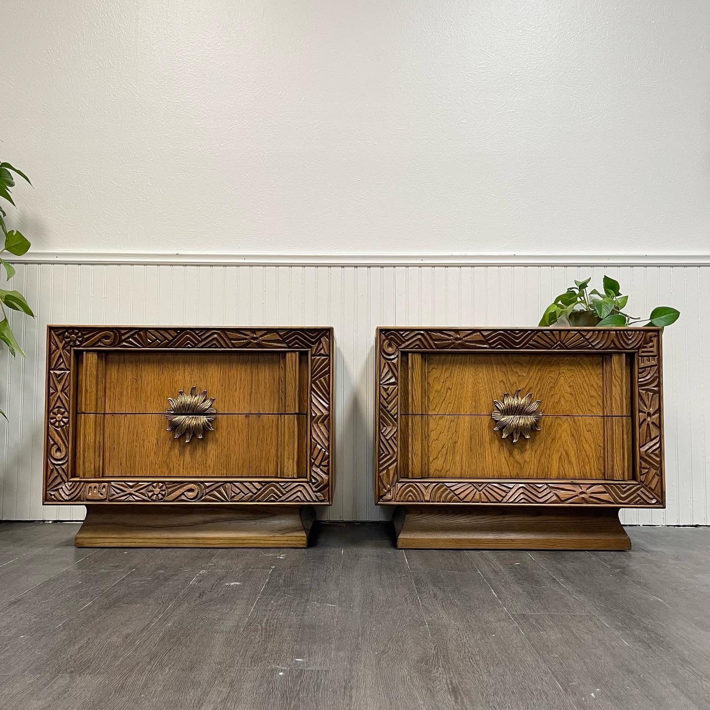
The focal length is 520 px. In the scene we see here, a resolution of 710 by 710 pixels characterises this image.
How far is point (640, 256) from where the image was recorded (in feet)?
5.57

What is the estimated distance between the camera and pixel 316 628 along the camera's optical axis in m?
0.85

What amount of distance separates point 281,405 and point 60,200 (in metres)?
1.09

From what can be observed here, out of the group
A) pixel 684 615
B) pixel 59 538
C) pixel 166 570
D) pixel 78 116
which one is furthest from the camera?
pixel 78 116

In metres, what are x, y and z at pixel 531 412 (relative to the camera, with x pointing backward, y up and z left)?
(-1.31, -0.15, -0.45)

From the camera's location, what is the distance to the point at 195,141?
173 cm

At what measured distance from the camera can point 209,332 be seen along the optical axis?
51.6 inches

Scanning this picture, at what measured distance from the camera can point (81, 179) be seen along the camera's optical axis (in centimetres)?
173

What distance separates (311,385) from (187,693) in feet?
2.44

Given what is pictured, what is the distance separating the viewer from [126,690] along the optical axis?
2.19 feet

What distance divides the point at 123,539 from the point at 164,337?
54 cm

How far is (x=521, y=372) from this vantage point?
4.36 ft

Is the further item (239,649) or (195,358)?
(195,358)

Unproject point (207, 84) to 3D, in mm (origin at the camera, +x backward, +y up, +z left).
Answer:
(-1739, 910, 494)

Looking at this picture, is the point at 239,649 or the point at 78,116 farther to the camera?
the point at 78,116

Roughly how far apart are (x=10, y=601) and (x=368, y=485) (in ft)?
3.17

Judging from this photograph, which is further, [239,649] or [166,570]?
[166,570]

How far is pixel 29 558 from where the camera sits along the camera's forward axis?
1257 mm

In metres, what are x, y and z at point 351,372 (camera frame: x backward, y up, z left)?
(-1.68, -0.06, 0.01)

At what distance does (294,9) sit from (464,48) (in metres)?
0.59

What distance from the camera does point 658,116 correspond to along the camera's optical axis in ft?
5.69

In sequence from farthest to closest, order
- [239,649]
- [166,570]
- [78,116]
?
[78,116]
[166,570]
[239,649]

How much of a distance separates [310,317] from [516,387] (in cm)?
70
